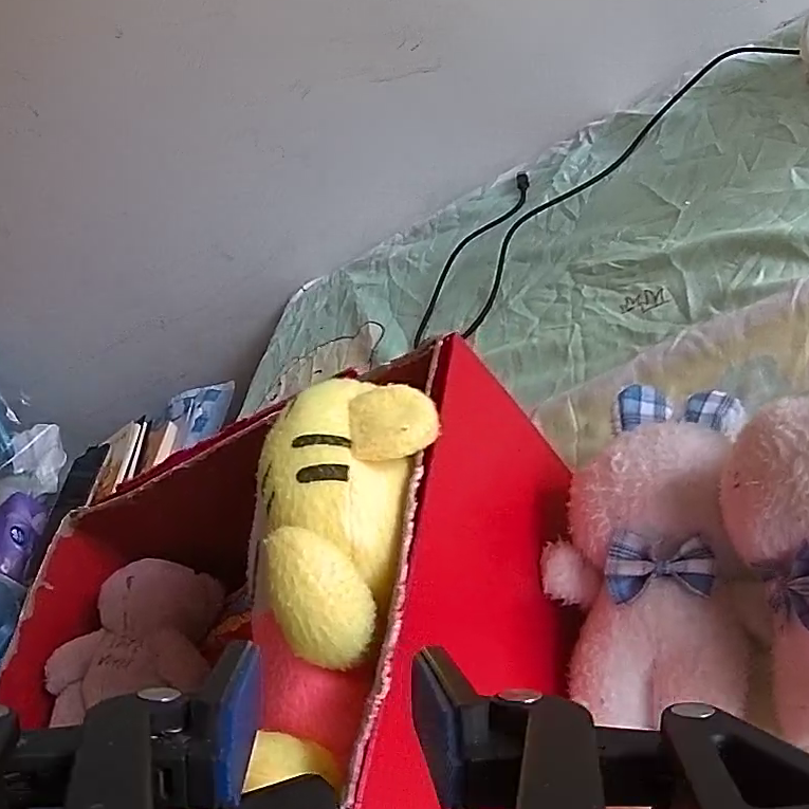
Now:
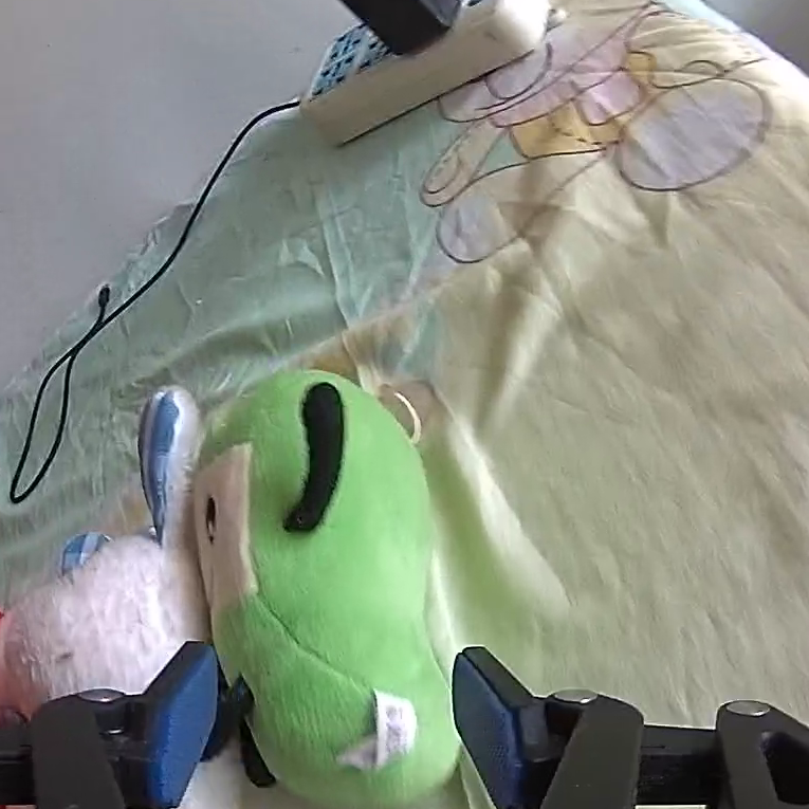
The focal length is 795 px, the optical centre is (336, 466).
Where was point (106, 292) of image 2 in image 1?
[523, 178]
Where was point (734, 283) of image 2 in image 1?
out of view
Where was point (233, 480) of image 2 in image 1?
out of view
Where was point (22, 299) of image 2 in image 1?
[419, 166]
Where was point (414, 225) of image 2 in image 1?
out of view
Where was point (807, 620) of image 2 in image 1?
out of view
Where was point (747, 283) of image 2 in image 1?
out of view
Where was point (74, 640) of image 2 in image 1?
out of view
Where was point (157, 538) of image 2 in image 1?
out of view
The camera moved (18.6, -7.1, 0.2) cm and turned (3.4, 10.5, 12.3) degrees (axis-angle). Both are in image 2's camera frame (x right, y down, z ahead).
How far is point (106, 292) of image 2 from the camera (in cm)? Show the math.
Match in image 1: (523, 178)
Lens distortion: too large to triangulate
Estimated depth ≈ 64.2 cm
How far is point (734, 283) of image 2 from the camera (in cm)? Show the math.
Match in image 1: out of view, so can't triangulate
Estimated depth ≈ 21.4 cm
